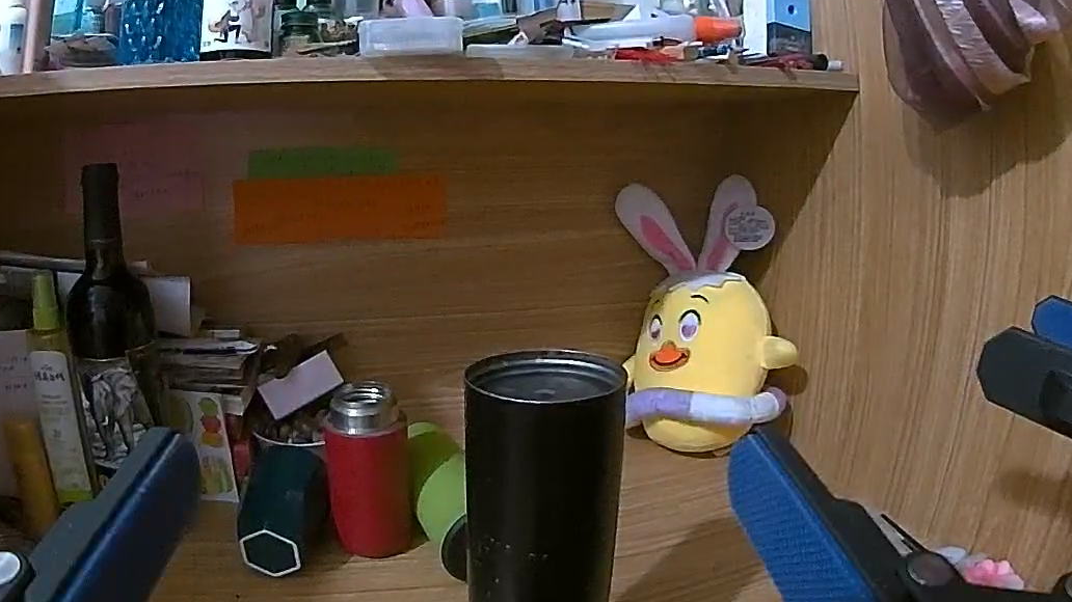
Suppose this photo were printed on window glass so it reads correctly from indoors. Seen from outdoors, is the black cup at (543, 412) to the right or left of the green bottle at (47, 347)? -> Left
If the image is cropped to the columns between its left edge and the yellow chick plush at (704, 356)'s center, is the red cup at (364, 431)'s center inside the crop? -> Yes
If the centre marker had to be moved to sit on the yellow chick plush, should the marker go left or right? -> Right
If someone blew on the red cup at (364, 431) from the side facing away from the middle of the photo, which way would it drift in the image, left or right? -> Right
